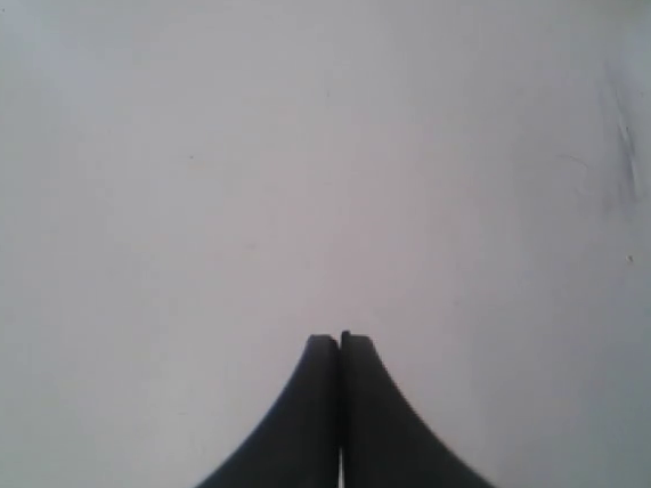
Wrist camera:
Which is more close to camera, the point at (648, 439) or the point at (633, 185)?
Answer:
The point at (648, 439), by the look of it.
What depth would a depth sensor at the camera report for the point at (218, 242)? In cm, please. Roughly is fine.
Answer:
Somewhere near 30 cm.
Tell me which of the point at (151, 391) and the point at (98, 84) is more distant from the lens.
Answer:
The point at (98, 84), I'd say.
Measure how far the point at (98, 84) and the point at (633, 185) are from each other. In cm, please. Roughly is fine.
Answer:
31 cm
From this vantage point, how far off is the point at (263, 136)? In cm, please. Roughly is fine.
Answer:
Depth: 32 cm.
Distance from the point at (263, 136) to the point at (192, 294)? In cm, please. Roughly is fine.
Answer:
Just about 10 cm.
